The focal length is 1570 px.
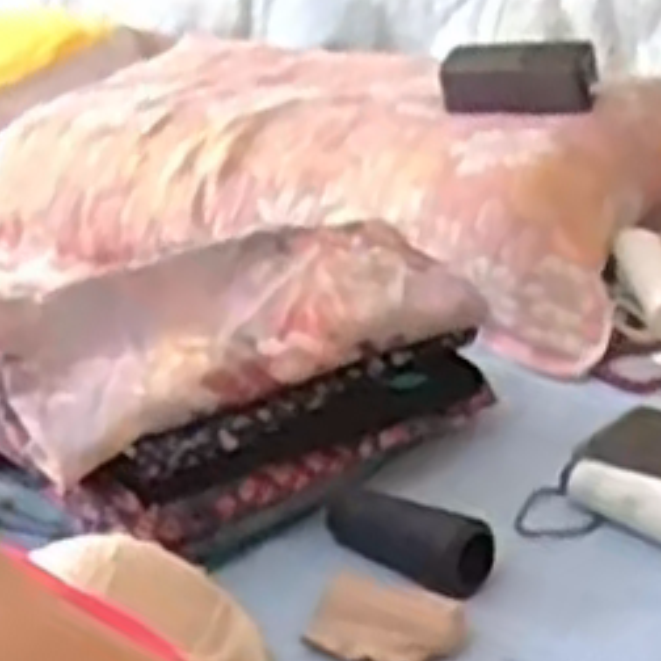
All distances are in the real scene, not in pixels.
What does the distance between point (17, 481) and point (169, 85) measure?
0.625 meters

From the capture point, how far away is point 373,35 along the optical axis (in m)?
1.672

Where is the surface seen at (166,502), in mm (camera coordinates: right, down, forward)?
(-92, 96, 900)

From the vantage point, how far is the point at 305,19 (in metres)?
1.689

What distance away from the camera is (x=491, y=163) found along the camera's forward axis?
3.966 feet

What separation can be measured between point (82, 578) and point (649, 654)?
29.4 cm

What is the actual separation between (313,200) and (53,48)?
0.575 m

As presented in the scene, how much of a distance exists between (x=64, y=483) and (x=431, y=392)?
10.05 inches

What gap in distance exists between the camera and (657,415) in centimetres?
100.3

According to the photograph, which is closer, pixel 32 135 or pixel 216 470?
pixel 216 470

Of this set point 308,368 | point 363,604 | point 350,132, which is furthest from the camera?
point 350,132

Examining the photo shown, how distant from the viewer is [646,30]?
142.1 centimetres

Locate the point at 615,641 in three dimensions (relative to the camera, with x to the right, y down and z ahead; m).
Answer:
(0.150, 0.163, 0.844)

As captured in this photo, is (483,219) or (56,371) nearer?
(56,371)

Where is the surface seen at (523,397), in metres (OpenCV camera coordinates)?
(0.133, 0.046, 1.091)

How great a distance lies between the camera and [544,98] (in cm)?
127.7

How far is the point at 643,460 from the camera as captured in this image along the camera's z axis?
3.085 ft

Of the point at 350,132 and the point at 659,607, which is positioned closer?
the point at 659,607

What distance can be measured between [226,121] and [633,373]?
0.456 m

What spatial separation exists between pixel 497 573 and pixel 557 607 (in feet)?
0.165

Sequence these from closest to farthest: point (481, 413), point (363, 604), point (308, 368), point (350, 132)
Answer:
1. point (363, 604)
2. point (308, 368)
3. point (481, 413)
4. point (350, 132)

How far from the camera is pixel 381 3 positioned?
1633 millimetres

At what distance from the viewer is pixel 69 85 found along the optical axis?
5.083ft
